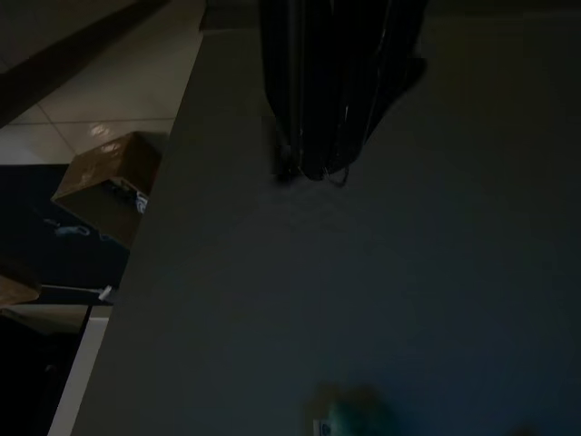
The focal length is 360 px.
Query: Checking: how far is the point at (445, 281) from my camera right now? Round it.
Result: about 0.42 meters
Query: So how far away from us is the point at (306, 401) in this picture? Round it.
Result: about 0.36 meters
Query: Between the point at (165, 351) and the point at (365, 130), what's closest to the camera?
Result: the point at (365, 130)
